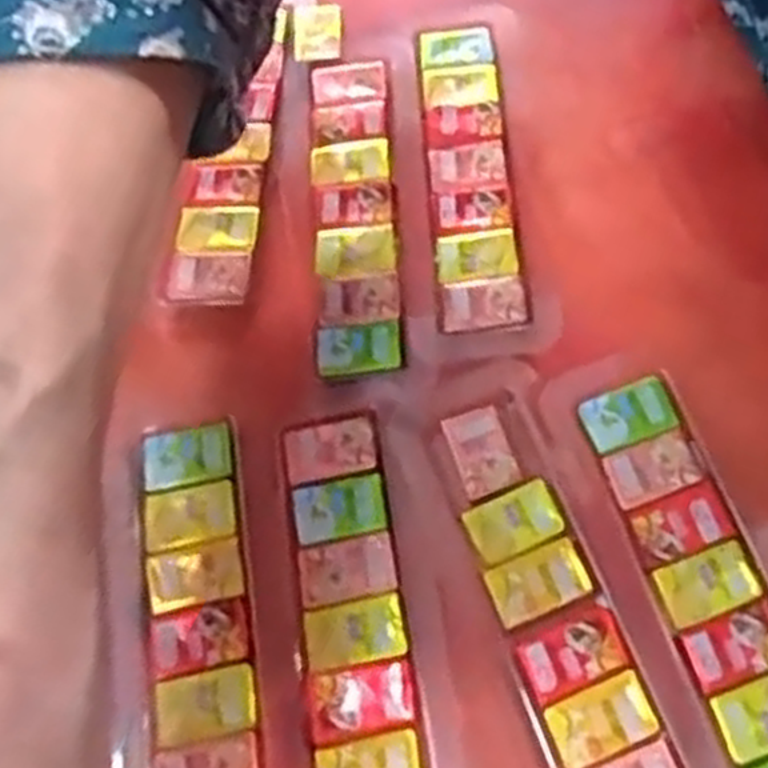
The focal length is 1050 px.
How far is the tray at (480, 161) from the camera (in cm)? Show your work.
Opposite edges: (458, 27), (485, 332)
Physical size ≈ 10.1 cm
Size in pixels = √((485 - 458)² + (332 - 27)²) = 306 px
Distance = focal length × physical size / size in pixels = 1050 × 10.1 / 306 = 34.7 cm
